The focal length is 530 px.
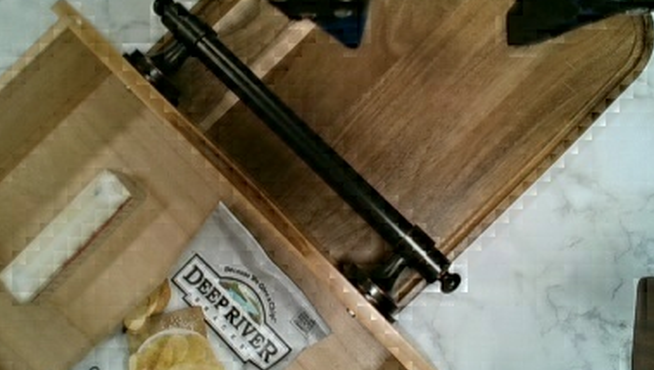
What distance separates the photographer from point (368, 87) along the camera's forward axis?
1.491 feet

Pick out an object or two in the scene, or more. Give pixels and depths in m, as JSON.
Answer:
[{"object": "small pale block", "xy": [61, 234], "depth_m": 0.404}, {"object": "black bar handle", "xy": [302, 144], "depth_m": 0.379}]

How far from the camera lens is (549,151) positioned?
0.438m

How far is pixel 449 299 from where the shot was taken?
0.440 m

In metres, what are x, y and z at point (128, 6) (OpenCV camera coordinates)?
(-0.179, -0.161, 0.480)

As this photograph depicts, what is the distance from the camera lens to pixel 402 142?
0.447 metres

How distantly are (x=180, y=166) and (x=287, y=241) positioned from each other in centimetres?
14.6

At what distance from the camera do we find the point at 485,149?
44.2 cm

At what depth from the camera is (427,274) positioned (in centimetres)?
36.4

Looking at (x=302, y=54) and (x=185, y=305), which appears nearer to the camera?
(x=185, y=305)

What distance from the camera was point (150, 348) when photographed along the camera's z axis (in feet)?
1.295

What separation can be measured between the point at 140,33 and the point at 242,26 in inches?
3.68

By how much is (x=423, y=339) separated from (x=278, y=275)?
0.134 meters

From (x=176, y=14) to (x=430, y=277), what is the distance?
263mm

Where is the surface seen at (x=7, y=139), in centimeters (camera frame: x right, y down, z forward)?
(-25.1, -3.6, 42.1)

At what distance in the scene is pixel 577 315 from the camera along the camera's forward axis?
43.0 centimetres
